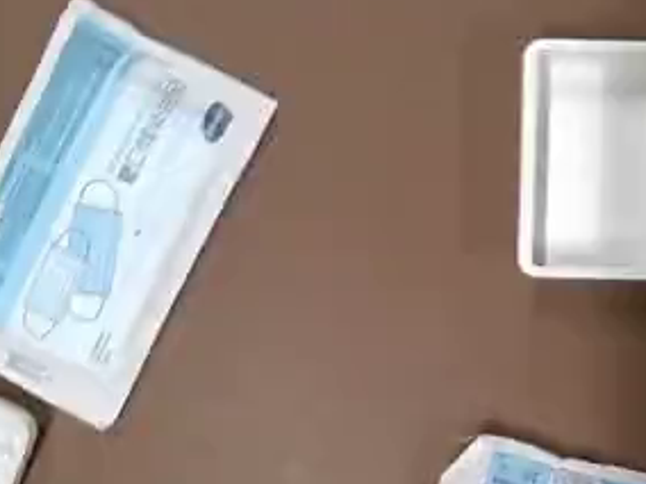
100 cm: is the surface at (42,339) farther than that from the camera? no
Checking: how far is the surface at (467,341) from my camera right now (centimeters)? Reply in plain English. Seen from the camera, the surface at (467,341) lies at a depth of 57.1 cm.
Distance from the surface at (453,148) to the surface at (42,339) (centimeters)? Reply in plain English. Taking depth into account, the surface at (42,339) and the surface at (453,148) are 29.9 cm apart.
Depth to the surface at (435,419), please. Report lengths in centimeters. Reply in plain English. The range from the camera to the surface at (435,419) is 57.4 cm.
